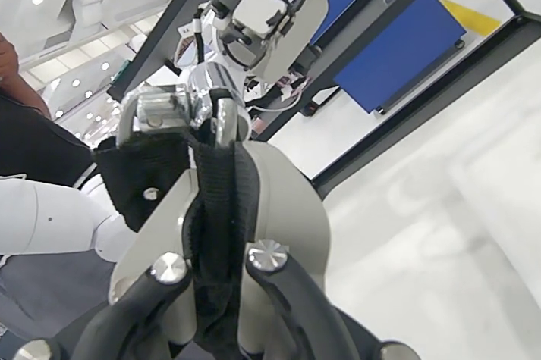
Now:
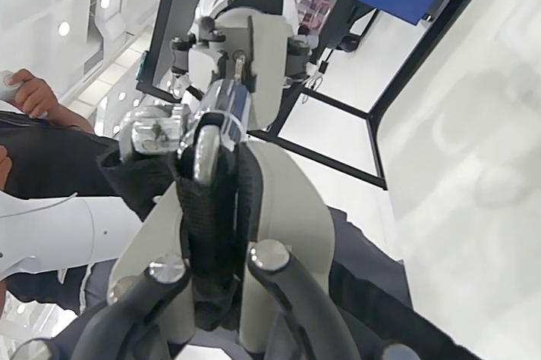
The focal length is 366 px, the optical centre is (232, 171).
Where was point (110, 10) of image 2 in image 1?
out of view
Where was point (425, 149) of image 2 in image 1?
[361, 234]
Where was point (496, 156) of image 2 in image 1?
[421, 261]
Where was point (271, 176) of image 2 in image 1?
moved
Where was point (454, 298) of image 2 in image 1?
out of view
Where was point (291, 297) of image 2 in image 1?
on the gripper
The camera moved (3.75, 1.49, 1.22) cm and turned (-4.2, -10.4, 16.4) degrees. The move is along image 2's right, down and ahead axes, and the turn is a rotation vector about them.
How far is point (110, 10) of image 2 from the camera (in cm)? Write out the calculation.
Match in image 1: out of view, so can't triangulate
Estimated depth ≈ 513.6 cm
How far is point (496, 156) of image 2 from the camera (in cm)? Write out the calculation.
Match in image 1: (421, 261)
Lens distortion: too large to triangulate
Estimated depth ≈ 36.0 cm
